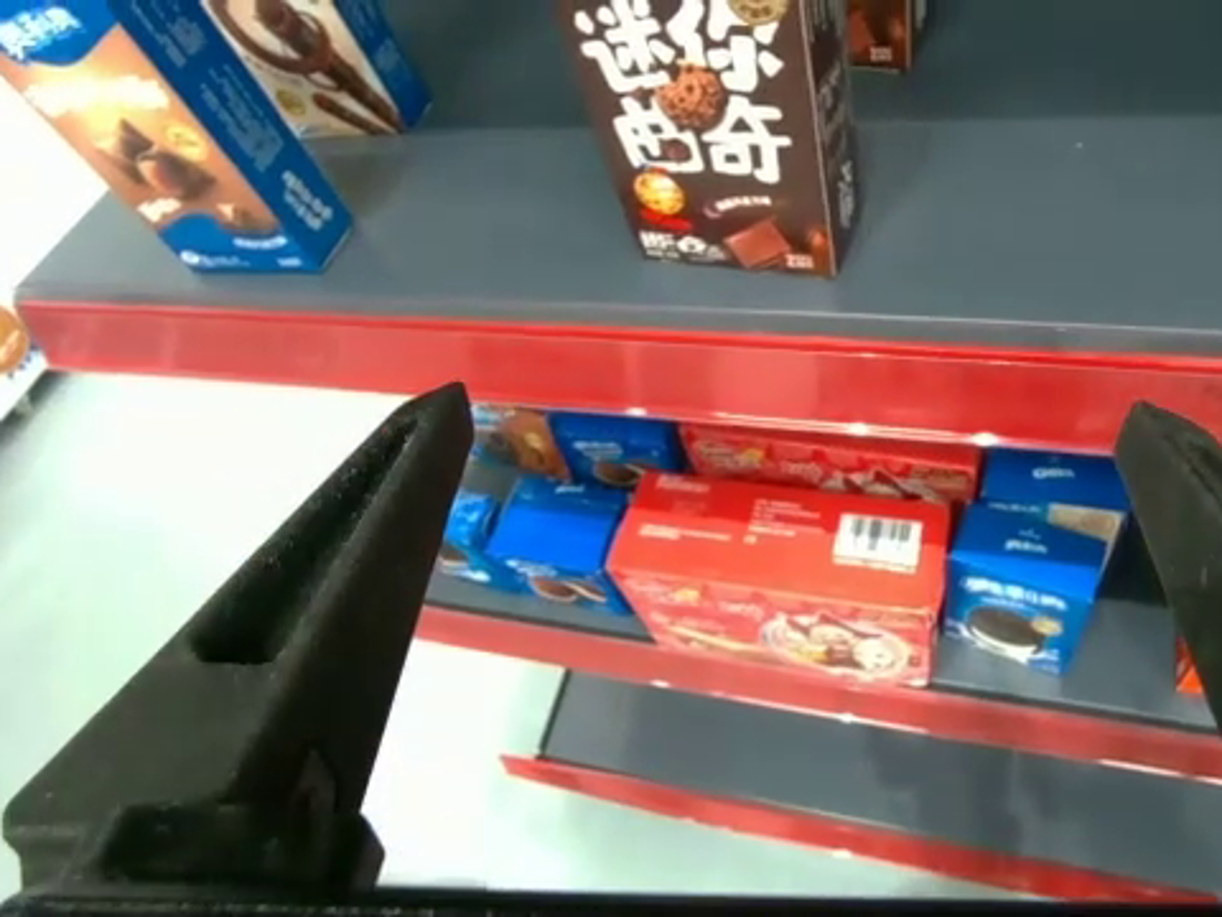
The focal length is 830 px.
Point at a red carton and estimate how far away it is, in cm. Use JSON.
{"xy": [770, 574], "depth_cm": 58.7}
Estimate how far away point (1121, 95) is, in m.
0.37
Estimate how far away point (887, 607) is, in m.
0.56
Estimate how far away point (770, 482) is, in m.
0.68
